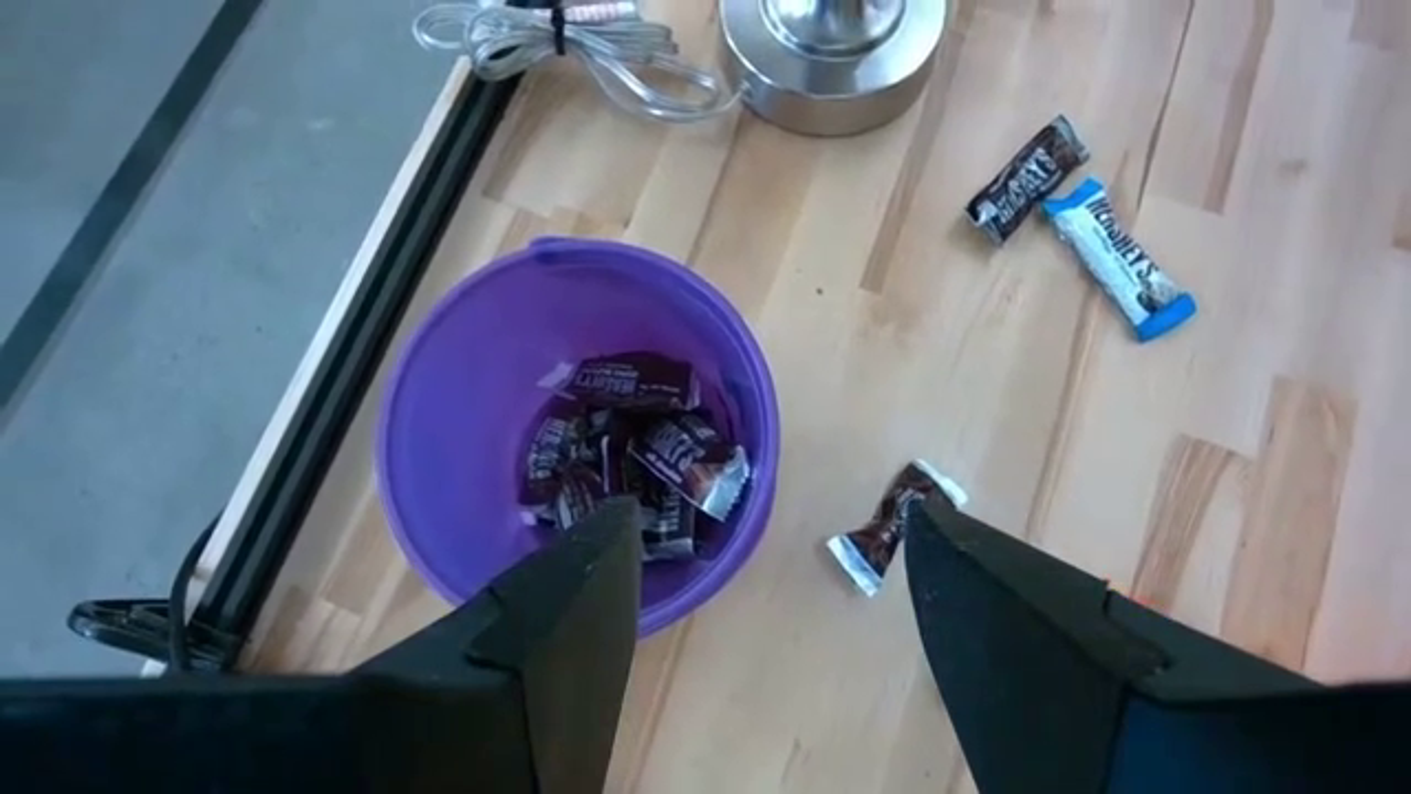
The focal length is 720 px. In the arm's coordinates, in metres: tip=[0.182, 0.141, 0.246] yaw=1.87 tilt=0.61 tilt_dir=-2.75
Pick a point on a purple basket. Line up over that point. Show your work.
Purple basket: pixel (576, 442)
Where the gripper would land: (769, 574)
Offset right in the picture ≈ -0.093 m
Offset up in the picture ≈ 0.063 m
Picture right, in the arm's axes = (cos(yaw), sin(yaw)) = (cos(1.87), sin(1.87)) = (-0.295, 0.956)
Picture up, in the arm's axes = (-sin(yaw), cos(yaw)) = (-0.956, -0.295)
Move = offset right × picture right + offset up × picture up = -0.093 × (-0.295, 0.956) + 0.063 × (-0.956, -0.295) = (-0.033, -0.107) m
New position = tip + move = (0.182, 0.141) + (-0.033, -0.107) = (0.149, 0.034) m
Length of the move = √((-0.033)² + (-0.107)²) = 0.112 m
Lined up before moving (within 0.02 m)? 0.112 ≥ 0.02, so no
